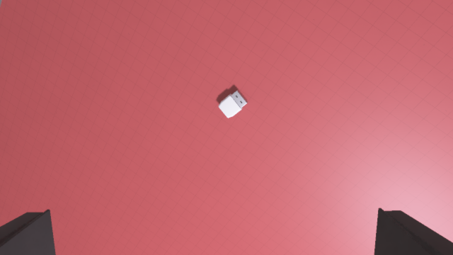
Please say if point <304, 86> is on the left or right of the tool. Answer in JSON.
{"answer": "right"}
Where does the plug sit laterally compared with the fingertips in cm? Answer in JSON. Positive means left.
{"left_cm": -0.8}
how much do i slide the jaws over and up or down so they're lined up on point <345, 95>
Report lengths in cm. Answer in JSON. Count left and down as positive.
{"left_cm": -13.1, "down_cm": -2.6}
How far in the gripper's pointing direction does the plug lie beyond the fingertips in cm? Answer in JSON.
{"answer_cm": 25.6}
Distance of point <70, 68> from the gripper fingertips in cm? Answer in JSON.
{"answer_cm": 38.0}
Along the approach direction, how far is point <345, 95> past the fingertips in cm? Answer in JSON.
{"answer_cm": 23.4}
